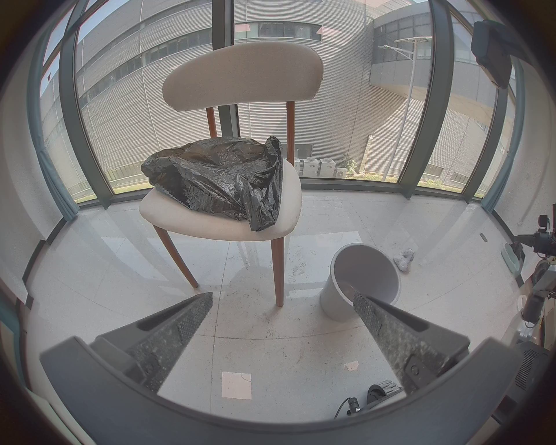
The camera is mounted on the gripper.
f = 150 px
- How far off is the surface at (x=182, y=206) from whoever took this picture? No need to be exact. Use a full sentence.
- The camera is separated from the surface at (x=182, y=206) by 0.27 metres.
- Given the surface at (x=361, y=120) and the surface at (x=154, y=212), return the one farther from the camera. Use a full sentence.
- Comparing the surface at (x=154, y=212) and the surface at (x=361, y=120), the more distant object is the surface at (x=361, y=120).
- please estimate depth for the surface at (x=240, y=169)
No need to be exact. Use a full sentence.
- The surface at (x=240, y=169) has a depth from the camera of 0.35 metres.
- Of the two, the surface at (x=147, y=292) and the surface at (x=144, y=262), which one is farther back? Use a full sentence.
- Comparing the surface at (x=147, y=292) with the surface at (x=144, y=262), the object at greater depth is the surface at (x=144, y=262).
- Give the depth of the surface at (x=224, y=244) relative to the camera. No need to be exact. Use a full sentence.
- Along the camera's viewing axis, the surface at (x=224, y=244) is 0.74 metres out.
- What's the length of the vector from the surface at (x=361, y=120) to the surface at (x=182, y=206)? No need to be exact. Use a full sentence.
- The surface at (x=182, y=206) lies at a distance from the surface at (x=361, y=120) of about 1.17 metres.
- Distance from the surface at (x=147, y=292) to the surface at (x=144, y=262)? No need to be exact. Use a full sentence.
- Between the surface at (x=144, y=262) and the surface at (x=147, y=292), the distance is 0.19 metres.
